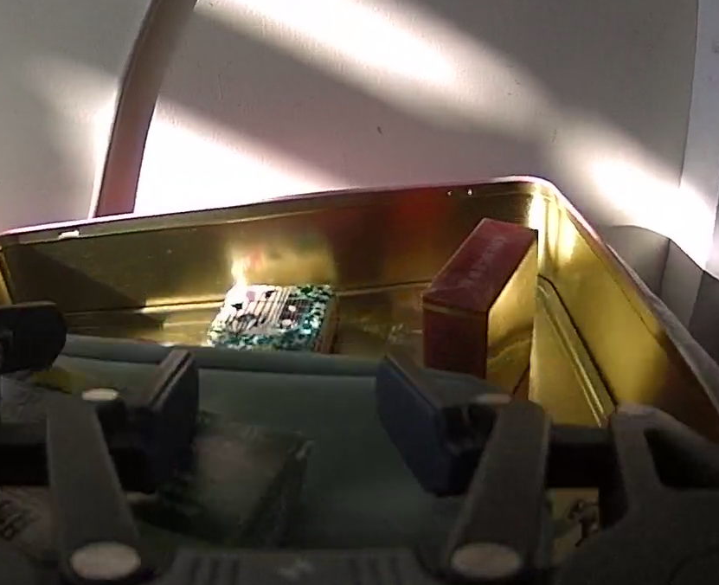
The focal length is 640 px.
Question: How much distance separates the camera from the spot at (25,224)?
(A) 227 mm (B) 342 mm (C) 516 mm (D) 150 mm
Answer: (B)

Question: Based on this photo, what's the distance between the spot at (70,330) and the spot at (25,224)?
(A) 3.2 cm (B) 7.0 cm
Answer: (B)

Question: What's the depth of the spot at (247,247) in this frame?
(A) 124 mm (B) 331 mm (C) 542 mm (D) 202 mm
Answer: (B)

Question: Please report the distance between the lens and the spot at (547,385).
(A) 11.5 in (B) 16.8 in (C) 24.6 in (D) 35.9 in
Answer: (A)

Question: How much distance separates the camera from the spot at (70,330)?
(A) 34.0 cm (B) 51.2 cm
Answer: (A)

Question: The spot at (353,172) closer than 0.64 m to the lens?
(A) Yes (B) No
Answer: (A)

